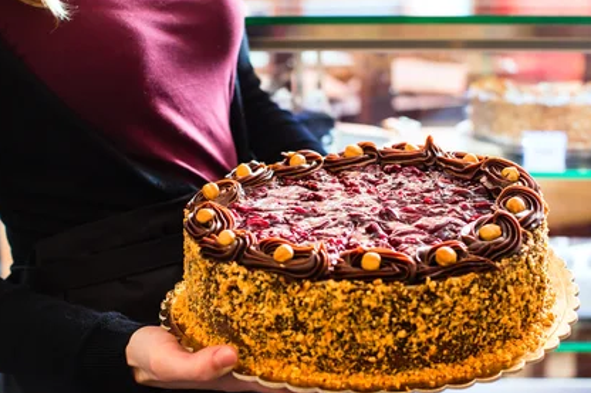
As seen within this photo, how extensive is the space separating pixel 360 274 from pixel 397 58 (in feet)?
4.68

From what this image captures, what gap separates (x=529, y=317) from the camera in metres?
1.42

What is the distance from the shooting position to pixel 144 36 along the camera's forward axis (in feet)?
4.85

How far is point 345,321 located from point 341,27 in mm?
840

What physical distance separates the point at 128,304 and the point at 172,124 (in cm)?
30

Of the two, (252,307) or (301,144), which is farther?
(301,144)

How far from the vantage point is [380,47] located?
197cm

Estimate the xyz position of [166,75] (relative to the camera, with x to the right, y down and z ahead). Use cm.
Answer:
(-20, -19, 152)

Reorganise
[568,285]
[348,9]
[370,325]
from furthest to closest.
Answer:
[348,9] → [568,285] → [370,325]

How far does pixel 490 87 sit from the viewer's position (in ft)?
8.14

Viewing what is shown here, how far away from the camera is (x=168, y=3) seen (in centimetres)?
155

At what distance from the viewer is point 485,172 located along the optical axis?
1.61 metres

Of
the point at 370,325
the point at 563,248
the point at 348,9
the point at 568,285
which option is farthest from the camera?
the point at 563,248

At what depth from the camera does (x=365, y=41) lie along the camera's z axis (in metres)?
1.97

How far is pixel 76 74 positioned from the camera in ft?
4.65

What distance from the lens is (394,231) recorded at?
138cm

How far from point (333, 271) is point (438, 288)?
0.48 ft

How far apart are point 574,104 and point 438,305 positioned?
1.26 m

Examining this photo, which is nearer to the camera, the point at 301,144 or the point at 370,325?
the point at 370,325

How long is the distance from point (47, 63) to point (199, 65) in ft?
0.89

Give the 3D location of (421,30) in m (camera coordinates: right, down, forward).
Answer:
(0.26, -0.34, 1.94)

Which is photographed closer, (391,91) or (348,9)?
(348,9)

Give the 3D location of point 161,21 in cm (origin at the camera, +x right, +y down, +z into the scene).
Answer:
(-21, -28, 152)
